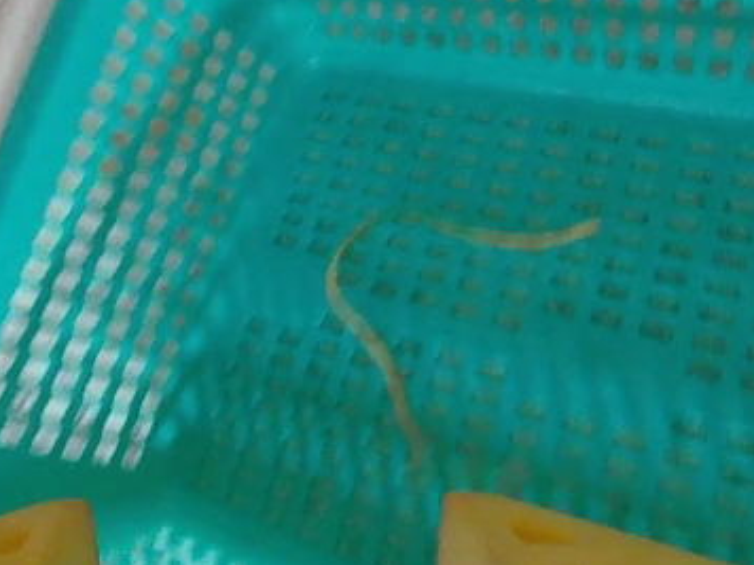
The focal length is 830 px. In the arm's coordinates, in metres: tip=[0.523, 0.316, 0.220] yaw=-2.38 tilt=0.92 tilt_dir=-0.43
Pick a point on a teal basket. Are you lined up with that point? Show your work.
Teal basket: pixel (630, 11)
Spot straight below the gripper: (537, 552)
Gap right in the picture: about 0.056 m
Gap up in the picture: about 0.155 m
Picture right, in the arm's axes = (cos(yaw), sin(yaw)) = (cos(-2.38), sin(-2.38)) = (-0.724, -0.690)
Picture up, in the arm's axes = (-sin(yaw), cos(yaw)) = (0.690, -0.724)
Move = gap right * picture right + gap up * picture up = 0.056 * (-0.724, -0.690) + 0.155 * (0.690, -0.724) = (0.066, -0.151) m
Target = tip + move = (0.523, 0.316) + (0.066, -0.151) = (0.589, 0.165) m
Distance to move = sqrt(0.066^2 + (-0.151)^2) = 0.165 m
Lined up (within 0.02 m)? 0.165 >= 0.02, so no
